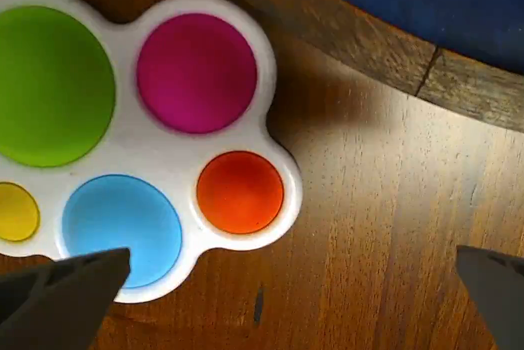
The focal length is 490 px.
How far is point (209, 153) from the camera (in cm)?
18.0
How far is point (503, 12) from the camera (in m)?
0.165
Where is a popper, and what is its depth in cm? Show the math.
Position in the image: (119, 137)
Opposite edges: (108, 20), (149, 301)
Size in pixels = √((149 − 108)² + (301 − 20)²) = 284 px
True size ≈ 11.1 cm
Distance from the camera = focal length × true size ÷ size in pixels = 490 × 11.1 ÷ 284 = 19.2 cm
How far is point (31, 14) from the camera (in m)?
0.170
